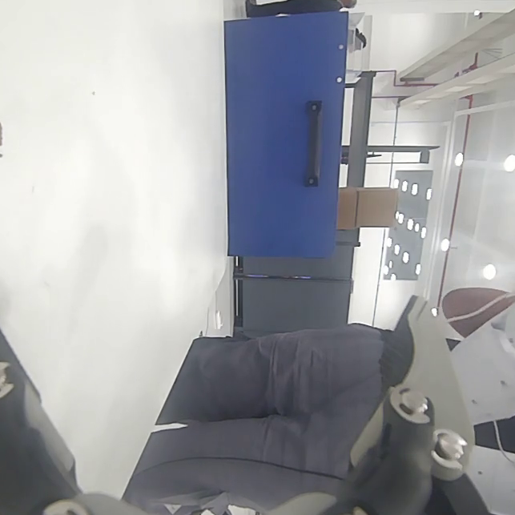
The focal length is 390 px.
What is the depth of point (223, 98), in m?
0.579
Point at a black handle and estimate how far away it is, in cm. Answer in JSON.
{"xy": [315, 109], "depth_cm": 62.0}
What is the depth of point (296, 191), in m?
0.665
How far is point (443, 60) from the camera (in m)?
6.203
